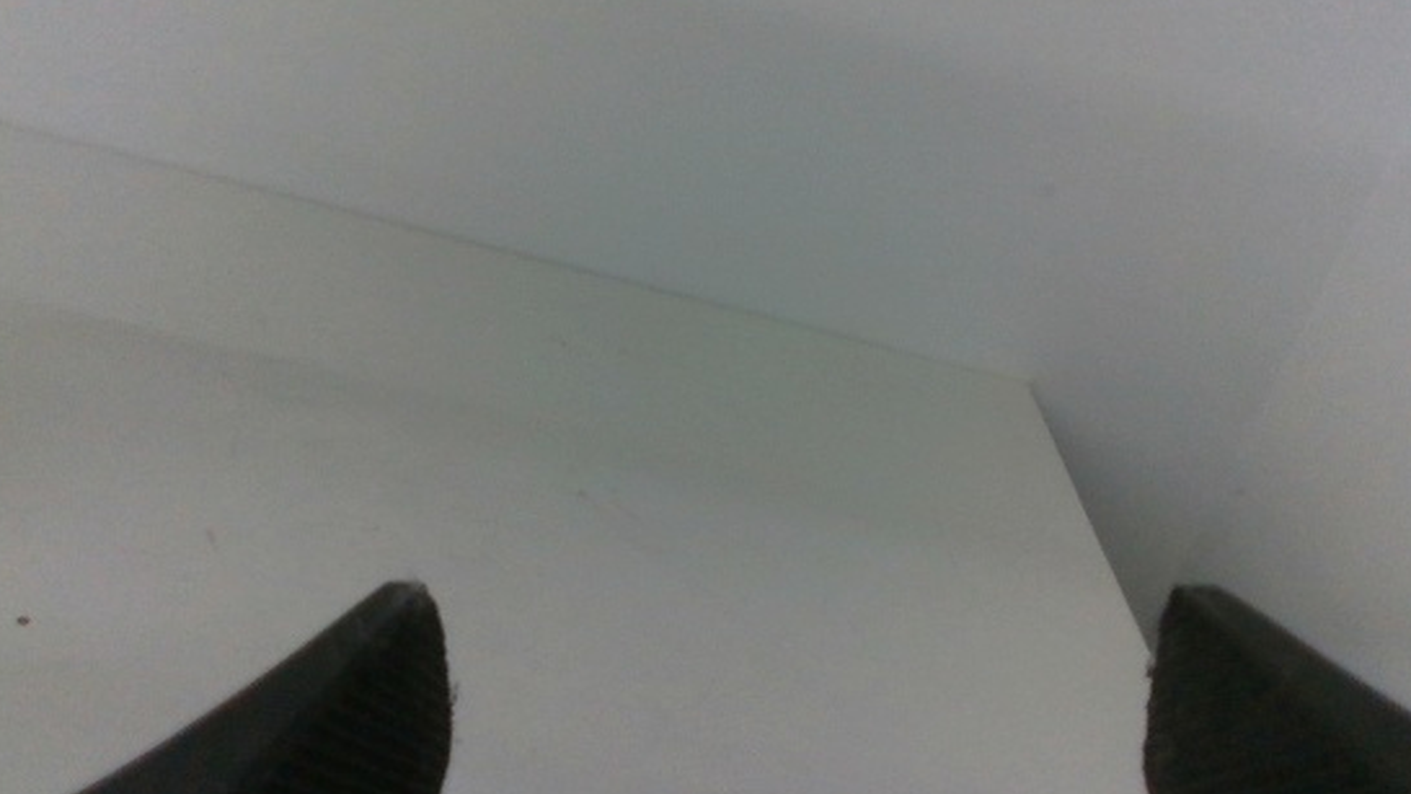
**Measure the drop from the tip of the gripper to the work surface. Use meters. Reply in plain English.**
The tips are 0.181 m up.

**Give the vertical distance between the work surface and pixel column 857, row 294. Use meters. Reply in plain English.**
Its height is 0.021 m.

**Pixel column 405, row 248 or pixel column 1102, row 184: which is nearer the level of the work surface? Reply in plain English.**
Pixel column 405, row 248 is lower.

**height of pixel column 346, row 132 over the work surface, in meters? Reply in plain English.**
Its height is 0.028 m.

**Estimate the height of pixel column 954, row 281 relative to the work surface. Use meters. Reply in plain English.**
Its height is 0.045 m.

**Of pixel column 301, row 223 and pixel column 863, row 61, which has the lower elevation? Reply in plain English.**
Pixel column 301, row 223 is lower.

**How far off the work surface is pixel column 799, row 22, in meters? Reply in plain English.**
Its height is 0.155 m.

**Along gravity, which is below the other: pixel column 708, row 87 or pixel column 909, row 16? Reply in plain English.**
It's pixel column 708, row 87.

